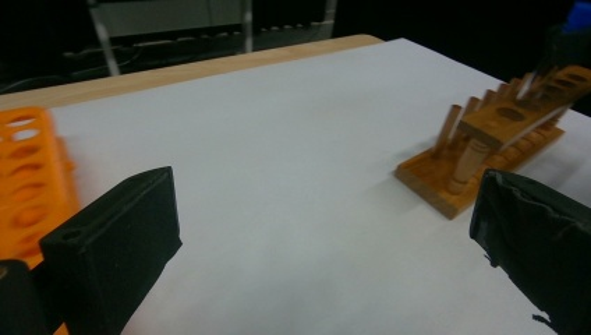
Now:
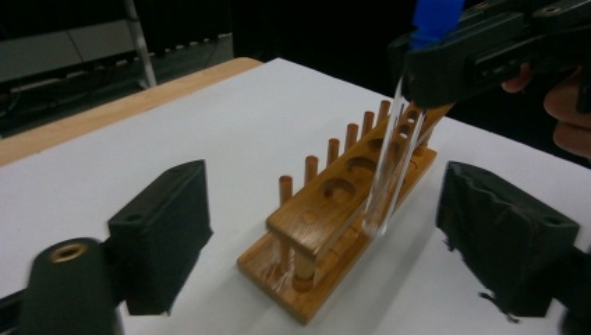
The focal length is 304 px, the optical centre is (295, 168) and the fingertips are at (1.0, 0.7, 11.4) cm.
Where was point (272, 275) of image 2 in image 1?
[427, 180]
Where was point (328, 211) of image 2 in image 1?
[507, 123]
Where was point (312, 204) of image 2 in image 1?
[493, 117]
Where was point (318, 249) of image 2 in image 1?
[505, 140]
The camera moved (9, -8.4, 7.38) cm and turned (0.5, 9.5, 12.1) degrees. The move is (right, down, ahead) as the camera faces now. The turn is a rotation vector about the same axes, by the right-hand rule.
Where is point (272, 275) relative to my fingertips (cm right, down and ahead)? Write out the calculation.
In image 1: (427, 180)
Lens distortion: small
Corrected for the turn = (427, 180) rotated by (-0.5, -9.5, -12.1) degrees = (371, 161)
Parallax in y = 161 - 275 = -114 px
Pixels from centre = 161 - 168 = -7 px
Depth = (focal length × move down - pixels from centre × move ahead) / parallax = (304 × (-8.4) - (-7) × 7.38) / (-114) = (-2553.6 - (-51.66)) / (-114) = -2501.94 / (-114) = 21.9 cm
Right of the camera = (x - centre x) × depth / focal length = (272 - 295) × 21.9 / 304 = -1.7 cm
Down from the camera = (y - centre y) × depth / focal length = (275 - 168) × 21.9 / 304 = 7.7 cm
From the fingertips = (right, down, depth) - fingertips = (-1.7, 7.7, 21.9) - (1.0, 0.7, 11.4) = (-2.7, 7.0, 10.5) cm
Between the fingers? no
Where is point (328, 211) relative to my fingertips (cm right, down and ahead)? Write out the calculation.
In image 1: (507, 123)
Lens distortion: small
Corrected for the turn = (507, 123) rotated by (-0.5, -9.5, -12.1) degrees = (427, 95)
Parallax in y = 95 - 211 = -116 px
Pixels from centre = 95 - 168 = -73 px
Depth = (focal length × move down - pixels from centre × move ahead) / parallax = (304 × (-8.4) - (-73) × 7.38) / (-116) = (-2553.6 - (-538.74)) / (-116) = -2014.86 / (-116) = 17.4 cm
Right of the camera = (x - centre x) × depth / focal length = (328 - 295) × 17.4 / 304 = 1.9 cm
Down from the camera = (y - centre y) × depth / focal length = (211 - 168) × 17.4 / 304 = 2.5 cm
From the fingertips = (right, down, depth) - fingertips = (1.9, 2.5, 17.4) - (1.0, 0.7, 11.4) = (0.9, 1.8, 6.0) cm
Between the fingers? no
